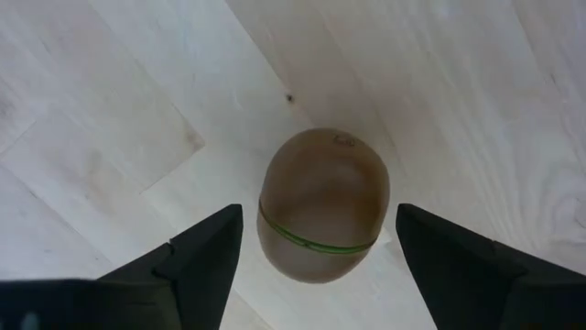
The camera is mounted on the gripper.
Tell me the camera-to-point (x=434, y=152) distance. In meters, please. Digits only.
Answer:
0.139
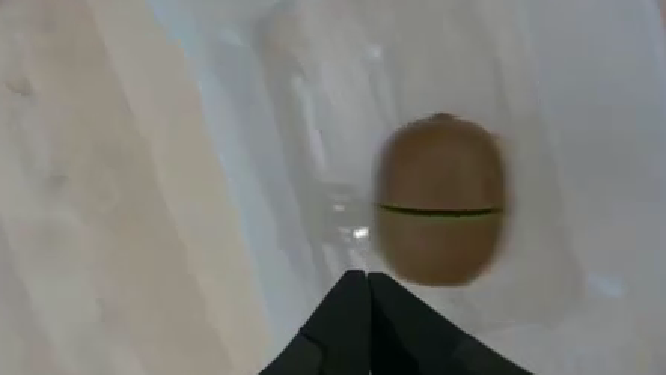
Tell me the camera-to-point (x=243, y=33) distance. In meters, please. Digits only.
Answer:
0.230
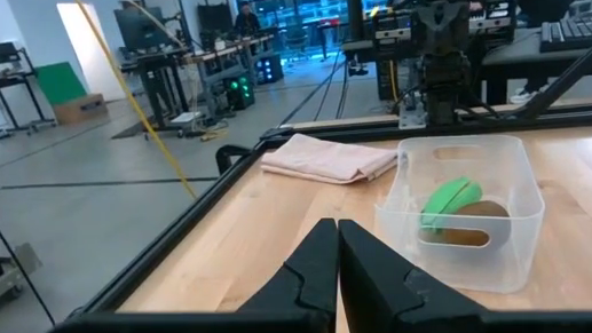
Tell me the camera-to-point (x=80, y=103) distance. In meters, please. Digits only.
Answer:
5.441
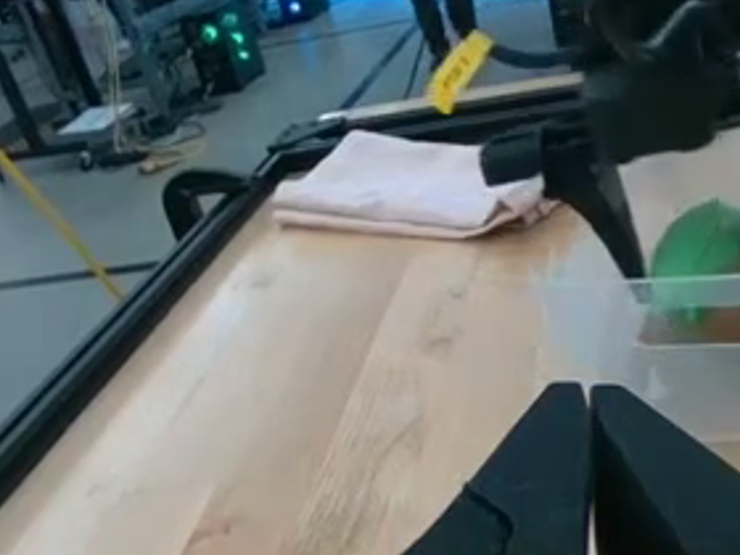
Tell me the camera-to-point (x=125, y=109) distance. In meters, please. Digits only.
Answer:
4.483
